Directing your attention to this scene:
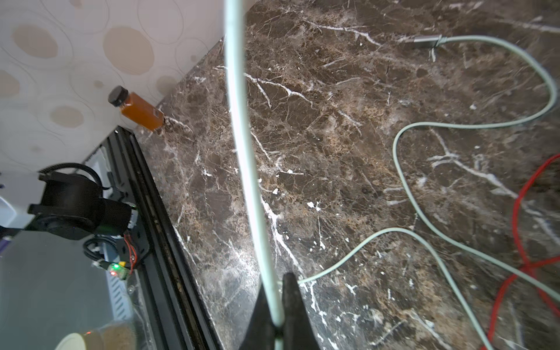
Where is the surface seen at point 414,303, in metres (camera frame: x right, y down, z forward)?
(0.150, 0.137, 0.219)

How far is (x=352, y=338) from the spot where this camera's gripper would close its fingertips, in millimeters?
204

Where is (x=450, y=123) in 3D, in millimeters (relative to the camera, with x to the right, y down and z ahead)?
(234, -62, 269)

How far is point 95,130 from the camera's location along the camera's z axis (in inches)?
21.74

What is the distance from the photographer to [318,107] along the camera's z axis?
0.35 m

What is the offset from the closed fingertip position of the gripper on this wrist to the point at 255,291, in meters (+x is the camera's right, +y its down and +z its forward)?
(-0.034, 0.111, 0.188)

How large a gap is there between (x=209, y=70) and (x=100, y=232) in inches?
16.18

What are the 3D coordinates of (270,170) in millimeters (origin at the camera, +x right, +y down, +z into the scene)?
(-16, -3, 343)

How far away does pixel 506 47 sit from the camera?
27.7 centimetres

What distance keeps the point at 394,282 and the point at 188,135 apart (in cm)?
45.9

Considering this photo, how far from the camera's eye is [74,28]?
16.63 inches

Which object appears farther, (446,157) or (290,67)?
(290,67)

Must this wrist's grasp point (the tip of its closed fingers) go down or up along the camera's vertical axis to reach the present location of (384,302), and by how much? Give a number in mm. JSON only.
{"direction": "down", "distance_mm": 91}

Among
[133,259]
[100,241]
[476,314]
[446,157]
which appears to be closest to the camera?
[476,314]

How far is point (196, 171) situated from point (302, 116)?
238 mm

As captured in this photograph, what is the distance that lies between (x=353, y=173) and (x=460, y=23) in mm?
287

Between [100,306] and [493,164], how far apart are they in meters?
0.66

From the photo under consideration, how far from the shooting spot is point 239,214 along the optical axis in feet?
1.10

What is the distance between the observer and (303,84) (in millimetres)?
385

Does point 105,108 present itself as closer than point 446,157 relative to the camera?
No

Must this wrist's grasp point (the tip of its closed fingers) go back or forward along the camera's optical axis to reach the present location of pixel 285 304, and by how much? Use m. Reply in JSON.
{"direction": "back", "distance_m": 0.022}

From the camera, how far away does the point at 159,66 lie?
554mm

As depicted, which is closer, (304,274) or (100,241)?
(304,274)

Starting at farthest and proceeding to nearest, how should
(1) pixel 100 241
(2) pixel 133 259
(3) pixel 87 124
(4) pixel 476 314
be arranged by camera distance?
(3) pixel 87 124 > (1) pixel 100 241 > (2) pixel 133 259 > (4) pixel 476 314

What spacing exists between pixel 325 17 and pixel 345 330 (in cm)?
52.9

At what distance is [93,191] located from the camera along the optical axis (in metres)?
0.34

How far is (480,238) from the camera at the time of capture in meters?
0.22
